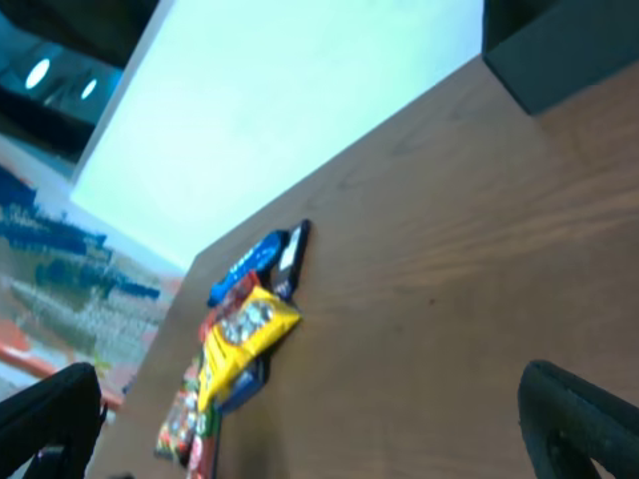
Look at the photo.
Which one is more in the foreground, the point at (514,385) or the point at (424,69)? point at (514,385)
Which is nearer in depth, the point at (396,85) or the point at (276,402)? point at (276,402)
Is the point at (388,117) in front of the point at (13,197), as seen from the camera? True or false? True.
Range to the point at (242,68), in cm? Digits only. 71.7
how far is the point at (388,117) from the point at (242,68) in real life
Give it in cm. Digits only. 25.5
